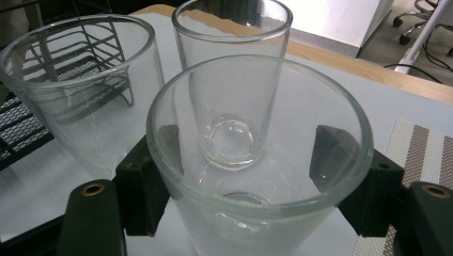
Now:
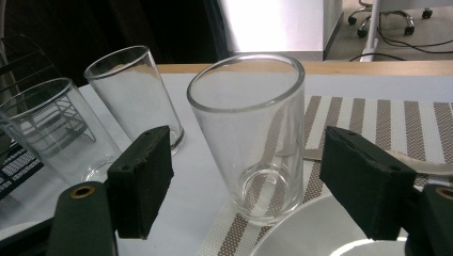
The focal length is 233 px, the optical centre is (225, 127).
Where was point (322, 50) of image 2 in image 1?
[359, 46]
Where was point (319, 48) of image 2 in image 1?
[357, 43]
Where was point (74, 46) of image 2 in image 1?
out of view
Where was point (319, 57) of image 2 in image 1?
[354, 53]
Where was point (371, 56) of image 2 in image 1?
[407, 68]
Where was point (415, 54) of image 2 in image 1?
[451, 80]
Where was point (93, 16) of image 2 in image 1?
out of view
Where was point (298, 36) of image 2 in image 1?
[340, 24]
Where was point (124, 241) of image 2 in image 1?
out of view
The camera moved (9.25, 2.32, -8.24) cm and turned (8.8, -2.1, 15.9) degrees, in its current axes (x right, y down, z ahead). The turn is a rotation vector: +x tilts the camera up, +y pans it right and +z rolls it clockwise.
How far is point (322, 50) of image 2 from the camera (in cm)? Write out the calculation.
Match in image 1: (359, 46)
Lens distortion: small
Corrected for the turn = (359, 46) rotated by (-8.8, 2.1, -15.9) degrees = (341, 50)
Parallax in x = 341 − 322 = 19 px
Pixels from centre = 341 − 225 = 116 px
Depth = (focal length × move right − pixels from centre × move ahead) ÷ parallax = (233 × 9.25 − 116 × (-8.24)) ÷ 19 = (2155.25 − (-955.84)) ÷ 19 = 3111.09 ÷ 19 = 163.7 cm
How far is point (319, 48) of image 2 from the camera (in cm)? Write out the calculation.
Match in image 1: (357, 43)
Lens distortion: small
Corrected for the turn = (357, 43) rotated by (-8.8, 2.1, -15.9) degrees = (338, 48)
Parallax in x = 338 − 319 = 19 px
Pixels from centre = 338 − 225 = 113 px
Depth = (focal length × move right − pixels from centre × move ahead) ÷ parallax = (233 × 9.25 − 113 × (-8.24)) ÷ 19 = (2155.25 − (-931.12)) ÷ 19 = 3086.37 ÷ 19 = 162.4 cm
